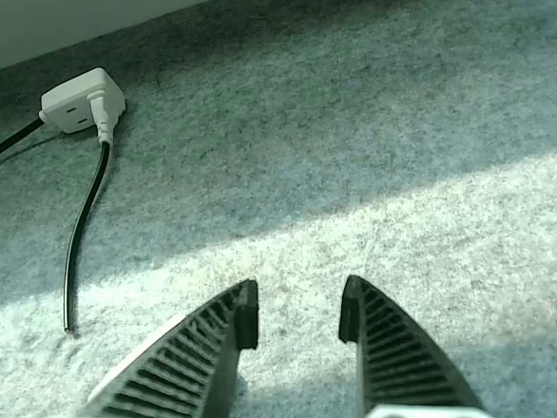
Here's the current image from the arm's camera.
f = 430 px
1. How far from the camera would you say pixel (12, 391) is? Use meters. Digits only.
0.193
2. How far does pixel (107, 191) lie from the point of view of this shot? Use meters. Digits only.
0.255
3. Between pixel (319, 203) and pixel (448, 374), which is nearer the lens?
pixel (448, 374)
4. Find the distance between pixel (223, 222) and the camera. Use meters. Digits only.
0.219
5. Let me know the depth of pixel (238, 229). Use meters. Digits only.
0.214
6. How far from the camera would you say pixel (394, 99) is? Use meters. Digits only.
0.239
